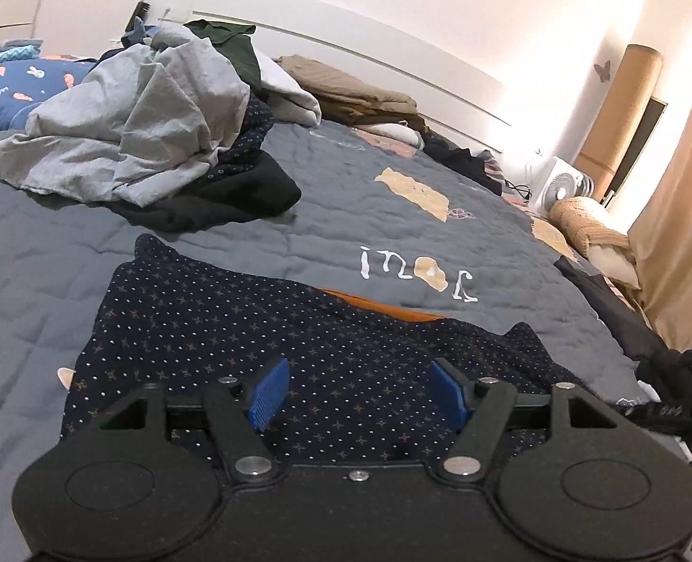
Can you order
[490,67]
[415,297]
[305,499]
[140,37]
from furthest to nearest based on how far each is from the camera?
[490,67] > [140,37] > [415,297] > [305,499]

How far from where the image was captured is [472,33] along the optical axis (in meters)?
1.354

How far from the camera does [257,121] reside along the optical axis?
444 mm

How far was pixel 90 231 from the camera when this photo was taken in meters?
0.282

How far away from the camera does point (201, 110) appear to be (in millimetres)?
337

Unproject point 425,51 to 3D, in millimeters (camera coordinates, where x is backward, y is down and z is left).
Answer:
(-1386, -1076, -362)

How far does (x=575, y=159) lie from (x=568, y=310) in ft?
5.770

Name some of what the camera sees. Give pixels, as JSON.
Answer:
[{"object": "grey quilted bed cover", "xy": [40, 244]}]

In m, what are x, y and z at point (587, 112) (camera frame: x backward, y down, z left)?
(-1.632, -1.036, -1.472)

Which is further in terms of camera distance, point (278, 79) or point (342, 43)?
point (342, 43)

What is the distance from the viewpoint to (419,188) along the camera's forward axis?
2.812ft

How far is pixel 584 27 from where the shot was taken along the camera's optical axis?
131.7 centimetres

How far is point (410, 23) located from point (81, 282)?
5.543 feet

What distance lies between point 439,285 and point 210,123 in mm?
350

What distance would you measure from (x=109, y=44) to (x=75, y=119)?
1636 millimetres

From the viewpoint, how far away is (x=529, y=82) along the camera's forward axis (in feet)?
4.960

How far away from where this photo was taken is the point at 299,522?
0.149 feet

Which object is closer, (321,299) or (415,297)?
(321,299)
